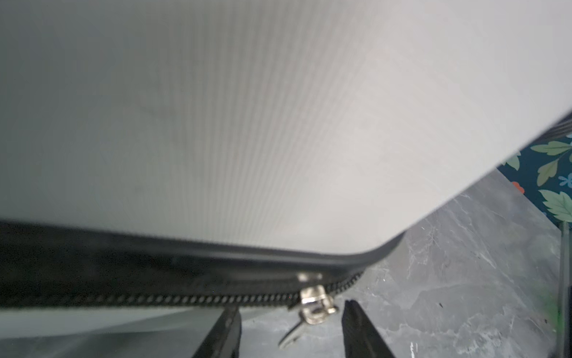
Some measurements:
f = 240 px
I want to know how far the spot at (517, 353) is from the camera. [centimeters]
23.4 centimeters
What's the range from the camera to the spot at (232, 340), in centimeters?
8.0 centimeters
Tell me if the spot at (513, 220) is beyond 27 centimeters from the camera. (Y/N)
Y
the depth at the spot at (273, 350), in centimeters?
15.7 centimeters
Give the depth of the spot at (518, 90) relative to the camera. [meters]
0.046 meters
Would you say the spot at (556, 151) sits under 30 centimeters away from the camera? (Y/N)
N
